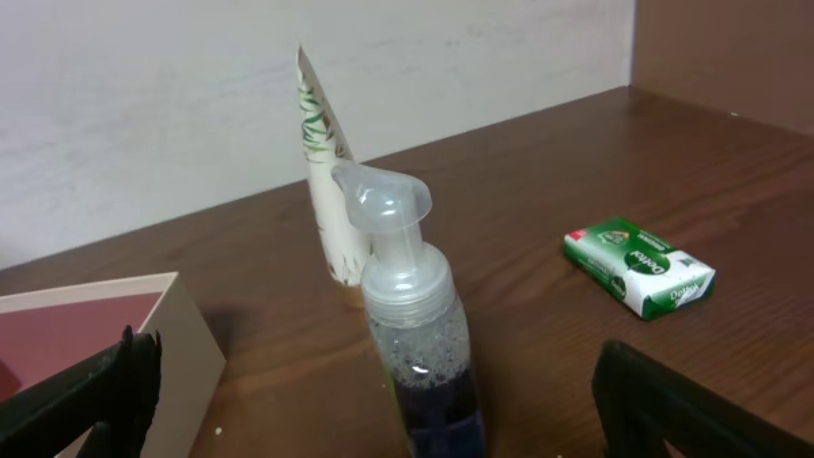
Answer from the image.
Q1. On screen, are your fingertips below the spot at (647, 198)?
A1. Yes.

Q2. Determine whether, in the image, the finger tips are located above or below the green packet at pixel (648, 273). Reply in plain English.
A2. The finger tips appear below the green packet at pixel (648, 273) in the image.

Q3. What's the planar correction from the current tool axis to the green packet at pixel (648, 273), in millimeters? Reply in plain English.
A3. It's 186 millimetres right and 92 millimetres down in the gripper's frame.

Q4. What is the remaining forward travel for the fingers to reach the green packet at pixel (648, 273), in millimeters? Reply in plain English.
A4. 184 millimetres ahead.

